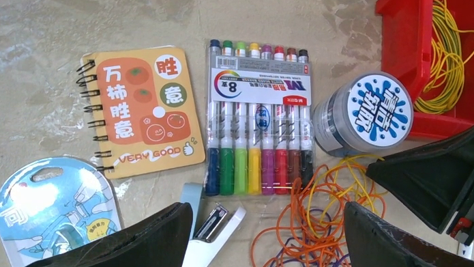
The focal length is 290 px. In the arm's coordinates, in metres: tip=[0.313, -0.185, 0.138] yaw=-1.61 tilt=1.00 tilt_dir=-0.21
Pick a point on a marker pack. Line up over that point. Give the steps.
Marker pack: pixel (258, 122)
Where the gripper would land: (240, 206)
Error right in the picture ≈ 0.014 m
Error up in the picture ≈ 0.074 m
Picture right, in the arm's axes = (cos(yaw), sin(yaw)) = (cos(-1.61), sin(-1.61)) = (-0.039, -0.999)
Picture up, in the arm's axes = (-sin(yaw), cos(yaw)) = (0.999, -0.039)
Move = error right × picture right + error up × picture up = 0.014 × (-0.039, -0.999) + 0.074 × (0.999, -0.039) = (0.073, -0.017) m
Target = tip + move = (0.313, -0.185) + (0.073, -0.017) = (0.386, -0.202) m
Distance to move = √(0.073² + (-0.017)²) = 0.075 m
Lined up before moving (within 0.02 m)? 0.075 ≥ 0.02, so no
